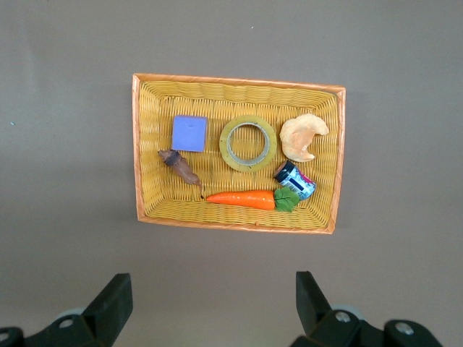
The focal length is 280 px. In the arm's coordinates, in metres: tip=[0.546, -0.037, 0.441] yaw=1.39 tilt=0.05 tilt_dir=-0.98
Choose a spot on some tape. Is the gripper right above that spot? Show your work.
Tape: pixel (243, 165)
Where the gripper would land: (233, 171)
Offset right in the image ≈ 0.020 m
Offset up in the image ≈ 0.015 m
Image right, in the arm's axes = (cos(yaw), sin(yaw)) = (cos(1.39), sin(1.39)) = (0.180, 0.984)
Image up, in the arm's axes = (-sin(yaw), cos(yaw)) = (-0.984, 0.180)
Move = offset right × image right + offset up × image up = 0.020 × (0.180, 0.984) + 0.015 × (-0.984, 0.180) = (-0.011, 0.022) m
Target = tip + move = (0.546, -0.037) + (-0.011, 0.022) = (0.535, -0.015) m
Distance to move = √((-0.011)² + 0.022²) = 0.025 m
Lined up (within 0.02 m)? 0.025 ≥ 0.02, so no
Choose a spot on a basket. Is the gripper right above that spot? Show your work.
Basket: pixel (168, 202)
Where the gripper would land: (233, 171)
Offset right in the image ≈ -0.137 m
Offset up in the image ≈ -0.061 m
Image right, in the arm's axes = (cos(yaw), sin(yaw)) = (cos(1.39), sin(1.39)) = (0.180, 0.984)
Image up, in the arm's axes = (-sin(yaw), cos(yaw)) = (-0.984, 0.180)
Move = offset right × image right + offset up × image up = -0.137 × (0.180, 0.984) + (-0.061) × (-0.984, 0.180) = (0.035, -0.146) m
Target = tip + move = (0.546, -0.037) + (0.035, -0.146) = (0.581, -0.183) m
Distance to move = √(0.035² + (-0.146)²) = 0.150 m
Lined up (within 0.02 m)? 0.150 ≥ 0.02, so no
